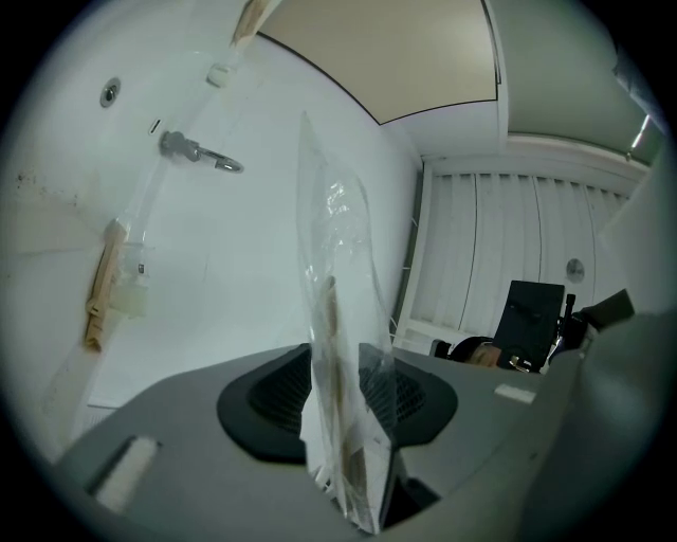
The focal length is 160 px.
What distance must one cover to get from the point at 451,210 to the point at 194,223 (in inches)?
84.16

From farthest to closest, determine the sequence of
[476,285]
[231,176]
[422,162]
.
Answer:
1. [422,162]
2. [476,285]
3. [231,176]

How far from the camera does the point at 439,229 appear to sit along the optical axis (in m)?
1.59

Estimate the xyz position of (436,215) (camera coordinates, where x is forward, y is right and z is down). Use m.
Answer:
(1.627, 1.140, -0.622)

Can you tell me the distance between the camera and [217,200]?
16.69 inches

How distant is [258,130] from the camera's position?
0.45m

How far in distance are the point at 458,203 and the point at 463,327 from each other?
134.0cm

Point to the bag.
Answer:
(339,276)

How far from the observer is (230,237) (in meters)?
0.48

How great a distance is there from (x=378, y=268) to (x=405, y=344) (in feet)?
3.02

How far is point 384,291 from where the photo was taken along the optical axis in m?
1.41

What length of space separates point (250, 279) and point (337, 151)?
786mm

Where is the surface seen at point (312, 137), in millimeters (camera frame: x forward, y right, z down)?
(629, -121, -631)

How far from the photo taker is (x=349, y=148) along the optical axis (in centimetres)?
81.6

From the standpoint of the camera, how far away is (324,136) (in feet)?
2.21

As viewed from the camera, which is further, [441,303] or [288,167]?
[441,303]

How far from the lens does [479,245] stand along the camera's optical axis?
1.30m

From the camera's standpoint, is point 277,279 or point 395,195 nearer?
point 277,279
